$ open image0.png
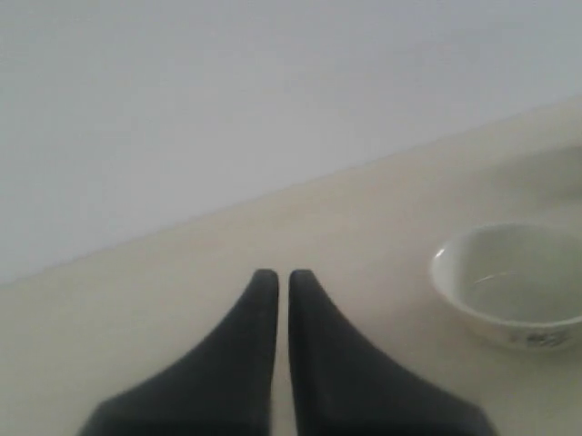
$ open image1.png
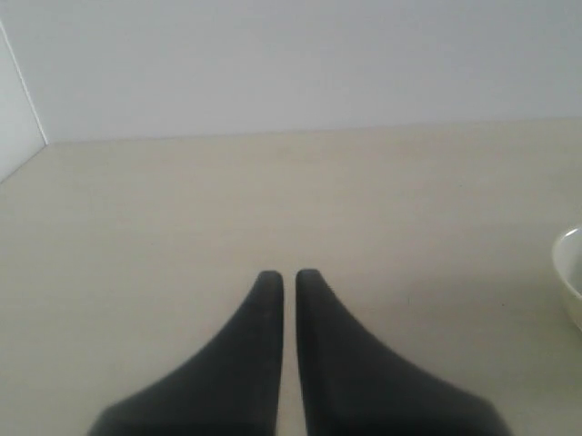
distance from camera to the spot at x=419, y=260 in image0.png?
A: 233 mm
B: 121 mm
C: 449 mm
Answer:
C
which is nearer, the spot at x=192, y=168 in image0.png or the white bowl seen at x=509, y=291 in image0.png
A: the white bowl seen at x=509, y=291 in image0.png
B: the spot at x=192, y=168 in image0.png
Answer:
A
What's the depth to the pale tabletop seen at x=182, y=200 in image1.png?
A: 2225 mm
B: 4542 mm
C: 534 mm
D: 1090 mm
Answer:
C
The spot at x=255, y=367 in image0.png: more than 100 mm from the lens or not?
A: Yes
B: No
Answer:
B
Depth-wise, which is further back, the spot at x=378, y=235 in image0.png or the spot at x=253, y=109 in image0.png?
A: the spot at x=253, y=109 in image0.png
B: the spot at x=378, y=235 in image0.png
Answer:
A
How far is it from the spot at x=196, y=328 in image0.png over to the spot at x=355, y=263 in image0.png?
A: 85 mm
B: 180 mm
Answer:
B
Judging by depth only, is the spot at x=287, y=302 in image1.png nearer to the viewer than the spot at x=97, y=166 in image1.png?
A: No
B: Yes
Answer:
B
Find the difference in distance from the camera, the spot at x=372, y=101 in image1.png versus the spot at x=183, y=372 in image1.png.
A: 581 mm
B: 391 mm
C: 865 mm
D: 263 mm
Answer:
A
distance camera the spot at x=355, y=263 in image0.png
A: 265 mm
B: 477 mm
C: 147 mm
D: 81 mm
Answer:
B
